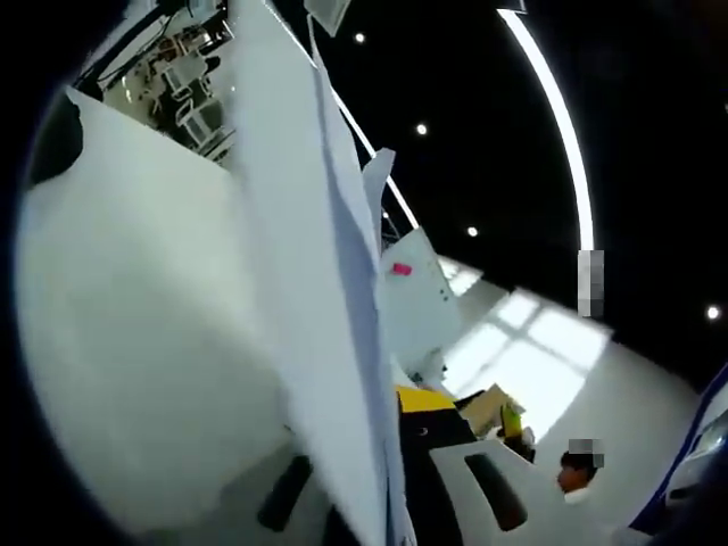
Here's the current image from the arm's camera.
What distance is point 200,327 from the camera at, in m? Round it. 0.13 meters.
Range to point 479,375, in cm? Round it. 241 centimeters.
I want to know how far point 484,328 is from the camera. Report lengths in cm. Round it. 293 centimeters.
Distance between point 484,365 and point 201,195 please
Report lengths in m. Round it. 2.89 meters.
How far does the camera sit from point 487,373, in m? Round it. 2.38 meters.
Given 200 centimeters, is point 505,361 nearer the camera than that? No.
